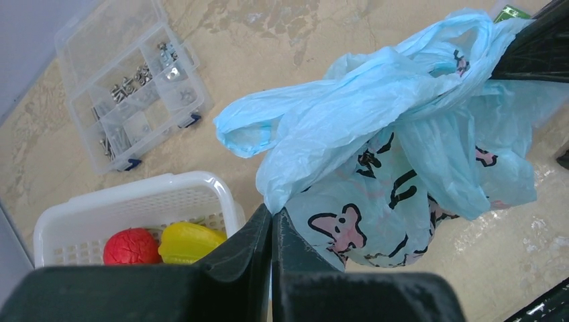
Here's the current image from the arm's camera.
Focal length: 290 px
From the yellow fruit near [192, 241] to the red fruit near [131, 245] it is 0.084m.
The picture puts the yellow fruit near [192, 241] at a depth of 0.340m.
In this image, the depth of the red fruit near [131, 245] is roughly 0.356m.
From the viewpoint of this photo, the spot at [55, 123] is 0.485m away.
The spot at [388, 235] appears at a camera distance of 0.185m.
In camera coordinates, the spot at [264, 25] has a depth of 0.385m.
